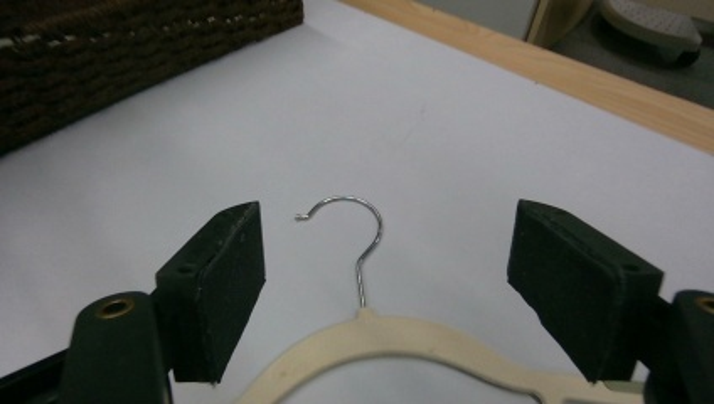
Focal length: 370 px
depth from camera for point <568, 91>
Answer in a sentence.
Relative to the camera, point <568, 91> sits at a depth of 332 mm.

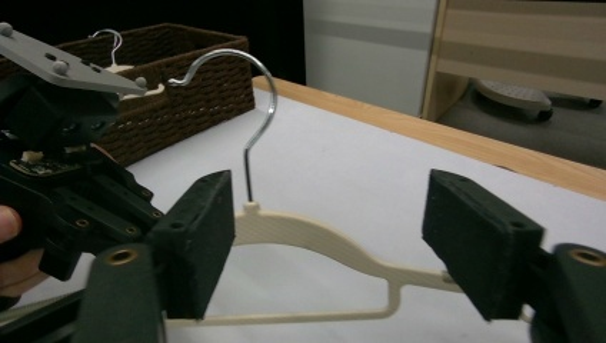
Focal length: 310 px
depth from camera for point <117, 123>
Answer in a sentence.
Relative to the camera, point <117, 123> sits at a depth of 387 mm.

